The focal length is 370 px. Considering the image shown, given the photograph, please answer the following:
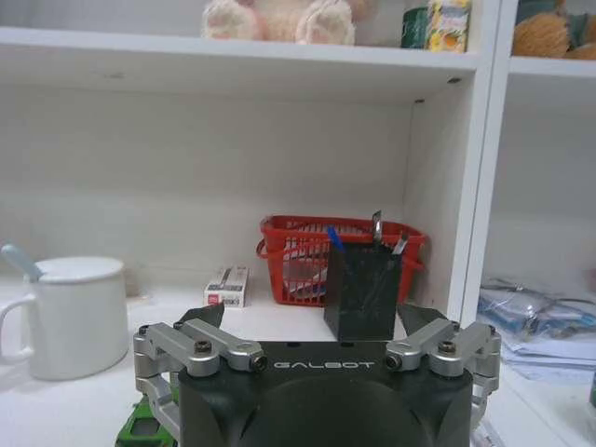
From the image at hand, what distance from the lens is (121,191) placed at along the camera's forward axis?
68.2cm

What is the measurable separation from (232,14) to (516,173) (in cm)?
56.0

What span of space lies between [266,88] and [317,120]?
0.119 m

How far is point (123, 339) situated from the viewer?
361 mm

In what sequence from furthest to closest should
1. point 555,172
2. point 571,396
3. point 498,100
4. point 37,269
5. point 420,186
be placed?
point 555,172, point 420,186, point 498,100, point 571,396, point 37,269

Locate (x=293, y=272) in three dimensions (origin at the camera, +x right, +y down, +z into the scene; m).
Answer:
(0.000, 0.065, 0.522)

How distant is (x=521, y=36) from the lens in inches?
17.00

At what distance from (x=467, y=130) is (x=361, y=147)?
0.249 metres

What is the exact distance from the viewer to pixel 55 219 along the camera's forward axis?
692 mm

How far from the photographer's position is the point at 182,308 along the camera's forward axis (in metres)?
0.505

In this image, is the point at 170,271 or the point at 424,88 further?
the point at 170,271

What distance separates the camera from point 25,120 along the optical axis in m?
0.665

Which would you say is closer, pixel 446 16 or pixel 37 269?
pixel 37 269

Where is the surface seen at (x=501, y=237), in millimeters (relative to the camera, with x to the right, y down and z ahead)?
(393, 21, 687)

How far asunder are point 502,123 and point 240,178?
48.5 centimetres

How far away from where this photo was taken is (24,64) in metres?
0.503

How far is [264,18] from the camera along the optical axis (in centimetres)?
50.2
